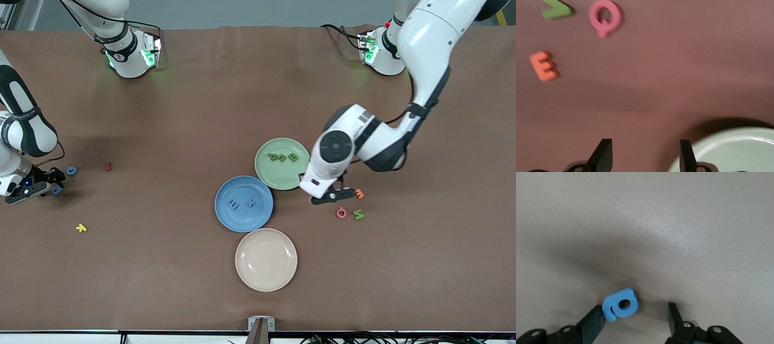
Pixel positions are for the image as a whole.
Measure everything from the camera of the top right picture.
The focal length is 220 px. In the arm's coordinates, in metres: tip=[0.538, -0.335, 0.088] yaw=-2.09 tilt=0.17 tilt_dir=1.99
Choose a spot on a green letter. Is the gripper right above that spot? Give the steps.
Green letter: at (554, 1)
Spot straight below the gripper: (658, 110)
Gap right in the picture: about -0.107 m
Gap up in the picture: about 0.124 m
Picture right, in the arm's axes = (cos(yaw), sin(yaw)) = (cos(-2.09), sin(-2.09)) = (-0.496, -0.868)
Picture up, in the arm's axes = (-sin(yaw), cos(yaw)) = (0.868, -0.496)
Move = gap right * picture right + gap up * picture up = -0.107 * (-0.496, -0.868) + 0.124 * (0.868, -0.496) = (0.161, 0.031) m
Goal = tip + move = (0.538, -0.335) + (0.161, 0.031) = (0.699, -0.304) m
Distance to move = sqrt(0.161^2 + 0.031^2) = 0.164 m
Lined up (within 0.02 m)? 0.164 >= 0.02, so no
